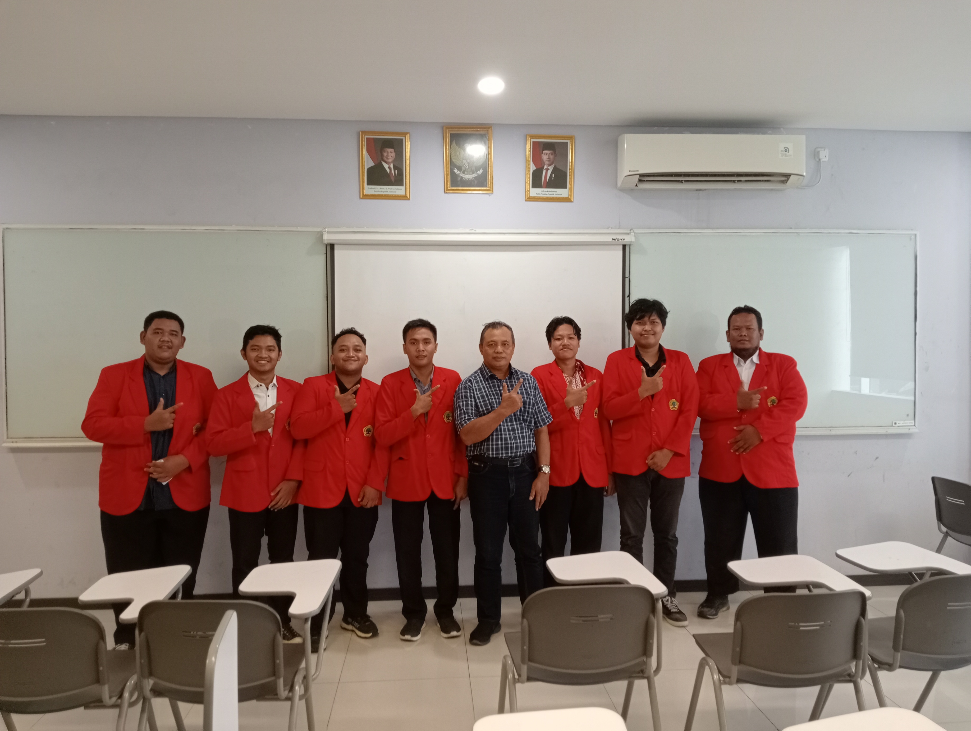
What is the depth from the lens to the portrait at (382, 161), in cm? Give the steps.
Edge pixels: (385, 131), (385, 199)
Actual size across the view ≈ 39.9 cm
Size in the image = 199 - 131 = 68 px
Focal length ≈ 790 px
Distance = focal length · actual size / size in the image = 790 · 39.9 / 68 = 463.5 cm
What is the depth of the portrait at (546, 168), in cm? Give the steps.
Edge pixels: (549, 135), (549, 201)
Actual size across the view ≈ 39.9 cm
Size in the image = 201 - 135 = 66 px
Distance = focal length · actual size / size in the image = 790 · 39.9 / 66 = 477.6 cm
